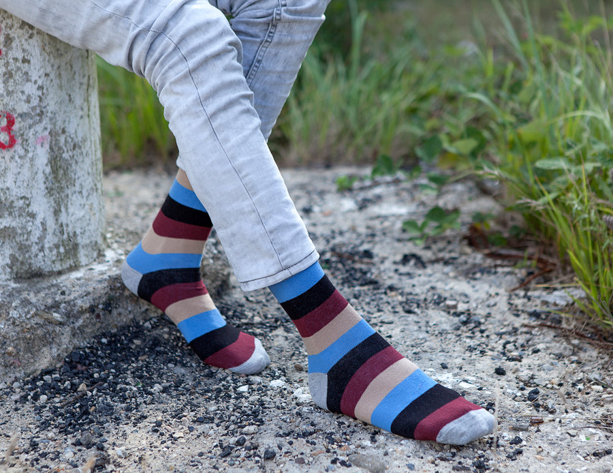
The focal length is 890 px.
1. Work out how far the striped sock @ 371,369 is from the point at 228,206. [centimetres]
25.9 cm.
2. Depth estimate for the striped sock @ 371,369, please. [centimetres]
104.5 cm.
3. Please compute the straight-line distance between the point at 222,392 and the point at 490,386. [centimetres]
34.0 cm.
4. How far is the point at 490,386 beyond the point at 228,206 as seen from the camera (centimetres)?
15.6 cm.
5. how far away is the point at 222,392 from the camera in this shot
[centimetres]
112.0 cm.
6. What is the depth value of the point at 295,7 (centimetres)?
107.0 cm.
